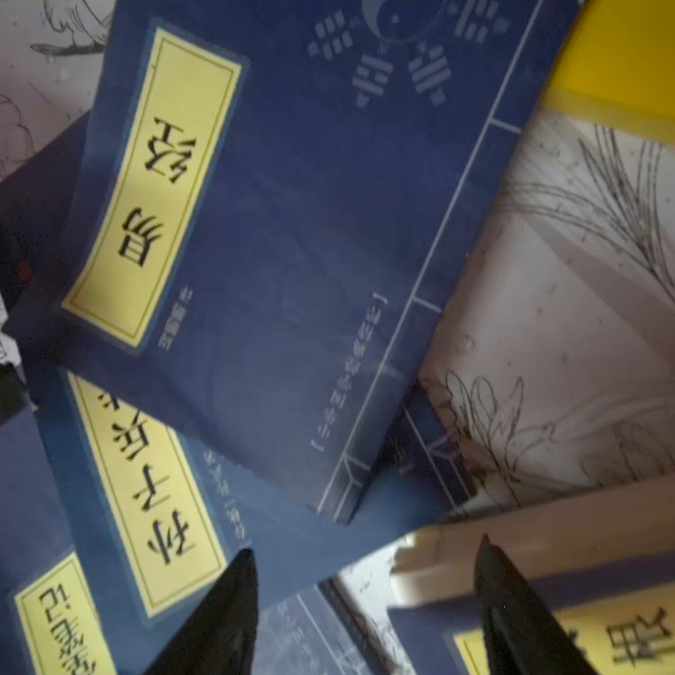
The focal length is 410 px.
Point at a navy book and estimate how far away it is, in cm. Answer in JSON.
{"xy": [306, 125], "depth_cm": 12.6}
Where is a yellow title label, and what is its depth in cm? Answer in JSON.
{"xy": [190, 79], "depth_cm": 13.3}
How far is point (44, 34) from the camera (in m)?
0.185
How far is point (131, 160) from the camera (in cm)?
14.0
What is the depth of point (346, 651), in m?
0.151
